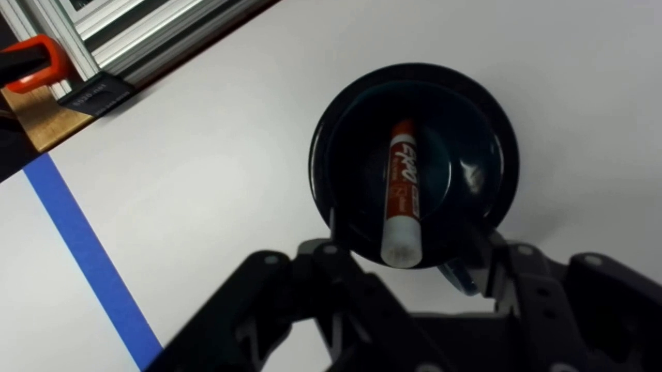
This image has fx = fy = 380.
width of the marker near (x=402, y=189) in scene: 17 millimeters
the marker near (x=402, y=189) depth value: 195 millimeters
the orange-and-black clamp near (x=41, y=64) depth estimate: 249 millimeters
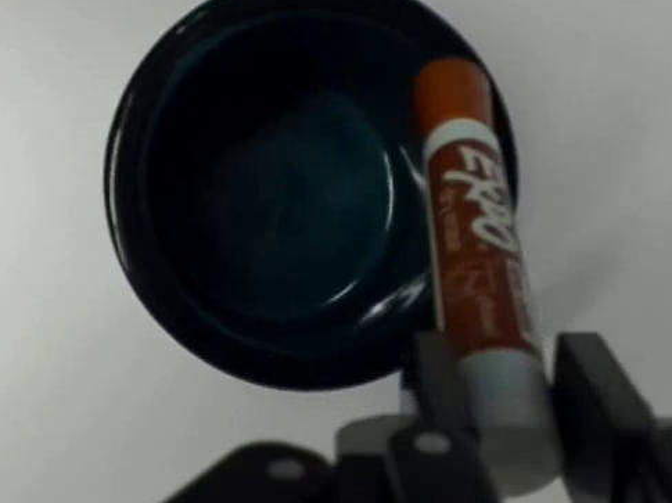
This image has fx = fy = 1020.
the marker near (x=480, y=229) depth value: 195 millimeters
